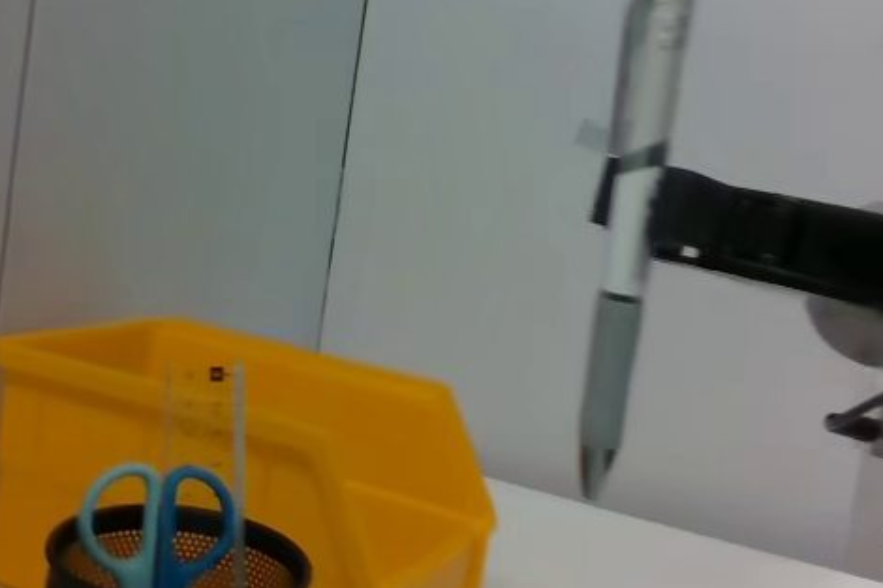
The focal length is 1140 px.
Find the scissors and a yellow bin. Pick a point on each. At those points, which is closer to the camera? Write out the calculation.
Scissors: at (156, 577), depth ≈ 37.0 cm
Yellow bin: at (361, 459), depth ≈ 59.3 cm
Comparison: 37.0 < 59.3
Answer: scissors
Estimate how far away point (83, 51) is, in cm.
60.9
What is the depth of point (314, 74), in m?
0.86
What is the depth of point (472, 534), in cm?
54.2
